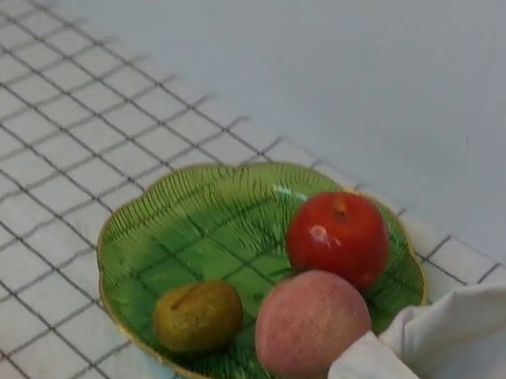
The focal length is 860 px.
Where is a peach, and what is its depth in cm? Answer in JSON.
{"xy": [311, 322], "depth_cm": 56.8}
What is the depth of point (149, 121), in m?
0.845
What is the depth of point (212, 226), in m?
0.729
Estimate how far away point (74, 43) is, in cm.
92.7
